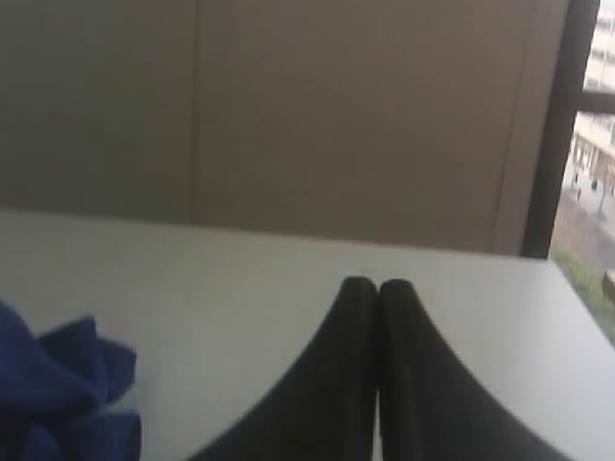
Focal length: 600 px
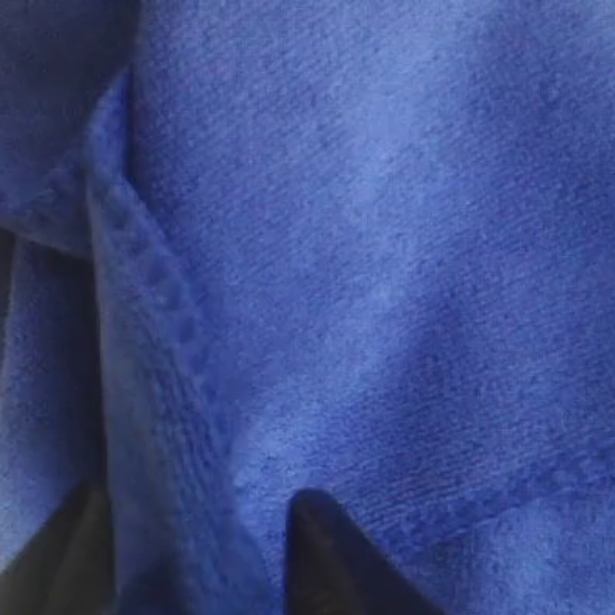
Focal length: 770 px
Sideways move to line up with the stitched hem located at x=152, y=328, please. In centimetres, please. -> I'd say 0.6 centimetres to the left.
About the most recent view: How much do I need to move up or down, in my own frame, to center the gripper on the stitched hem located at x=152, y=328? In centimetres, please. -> 3.7 centimetres up.
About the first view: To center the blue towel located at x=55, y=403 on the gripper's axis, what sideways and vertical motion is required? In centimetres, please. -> Approximately 18.8 centimetres to the left and 18.7 centimetres down.
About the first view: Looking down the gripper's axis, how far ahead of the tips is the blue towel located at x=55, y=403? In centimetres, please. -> 18.9 centimetres more.
